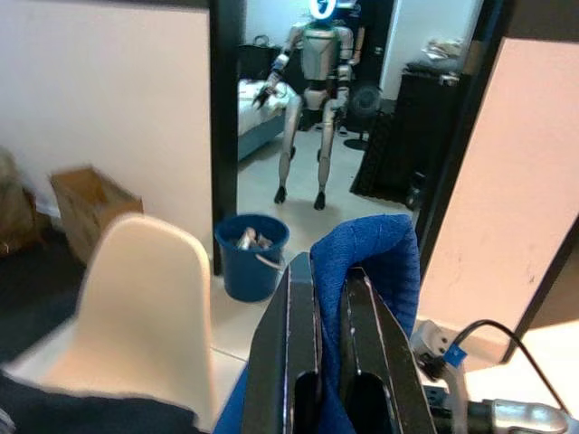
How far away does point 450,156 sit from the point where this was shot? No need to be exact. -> Roughly 1.07 m.
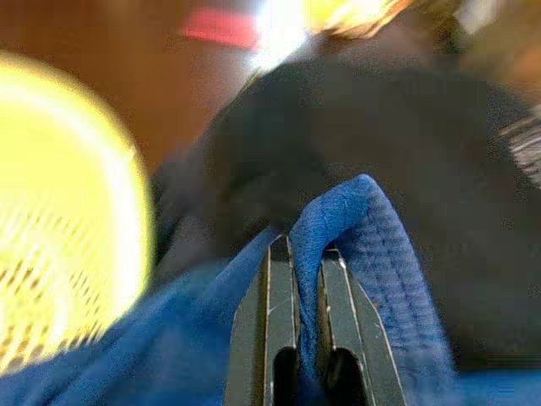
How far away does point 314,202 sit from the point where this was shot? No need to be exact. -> Roughly 0.10 m.
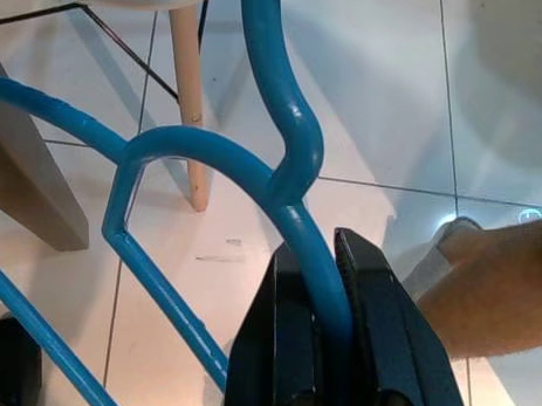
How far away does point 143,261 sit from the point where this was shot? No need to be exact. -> Roughly 0.13 m.
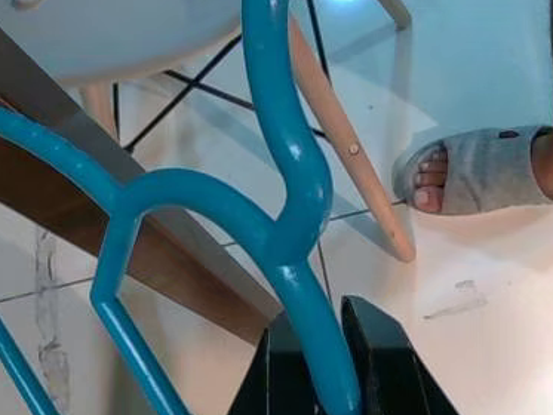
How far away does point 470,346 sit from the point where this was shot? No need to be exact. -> Roughly 0.67 m.
